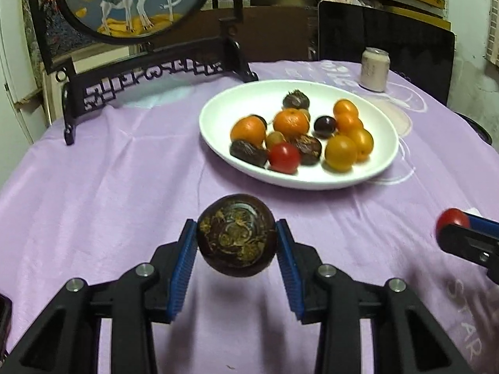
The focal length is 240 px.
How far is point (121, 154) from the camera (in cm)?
29.6
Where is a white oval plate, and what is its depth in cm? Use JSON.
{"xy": [384, 159], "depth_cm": 22.8}
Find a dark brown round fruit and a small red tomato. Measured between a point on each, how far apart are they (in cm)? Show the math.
Dark brown round fruit: at (237, 235), depth ≈ 10.4 cm
Small red tomato: at (283, 157), depth ≈ 23.2 cm
Offset across the image ≈ 6.0 cm
Depth offset = 23.2 - 10.4 = 12.8 cm
Distance = √(offset across the image² + depth offset²) = √(6.0² + 12.8²) = 14.1 cm
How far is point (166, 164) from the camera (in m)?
0.279
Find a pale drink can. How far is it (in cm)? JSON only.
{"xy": [375, 74], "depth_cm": 42.5}
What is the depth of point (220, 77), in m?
0.520
